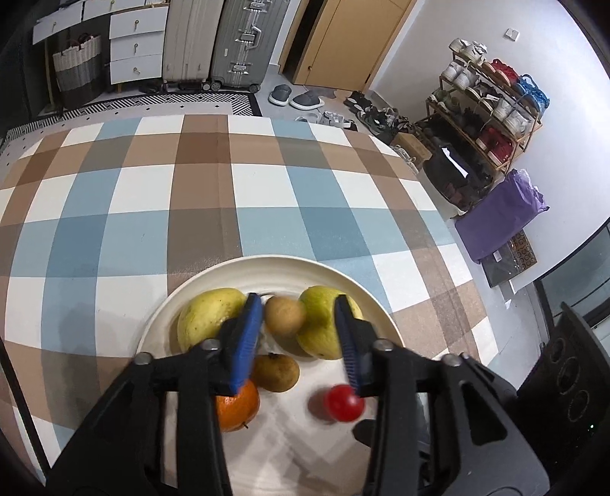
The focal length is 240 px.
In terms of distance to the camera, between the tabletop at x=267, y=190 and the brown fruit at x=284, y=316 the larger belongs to the tabletop.
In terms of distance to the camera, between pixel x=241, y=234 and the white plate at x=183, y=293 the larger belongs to pixel x=241, y=234.
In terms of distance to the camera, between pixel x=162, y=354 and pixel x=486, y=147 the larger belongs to pixel x=486, y=147.
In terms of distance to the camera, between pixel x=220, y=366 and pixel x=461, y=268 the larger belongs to pixel x=461, y=268.
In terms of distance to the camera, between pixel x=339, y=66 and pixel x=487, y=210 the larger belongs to pixel x=339, y=66.
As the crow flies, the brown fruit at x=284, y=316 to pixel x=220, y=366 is 7 centimetres.
